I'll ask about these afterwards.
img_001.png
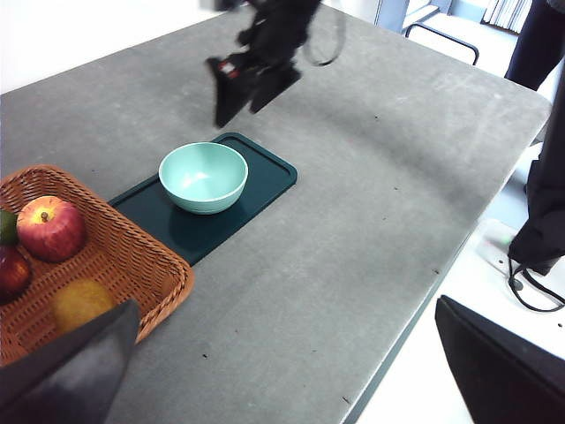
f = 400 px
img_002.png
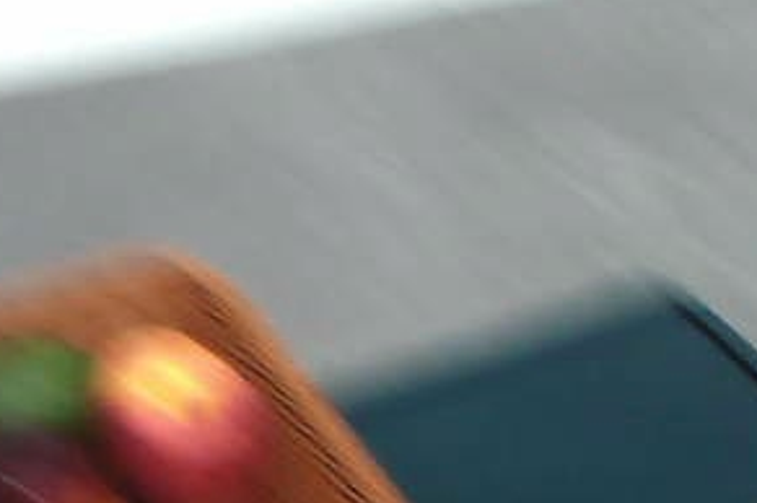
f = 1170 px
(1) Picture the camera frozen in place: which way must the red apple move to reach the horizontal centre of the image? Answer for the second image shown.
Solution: Right.
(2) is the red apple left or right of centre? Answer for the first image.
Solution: Left.
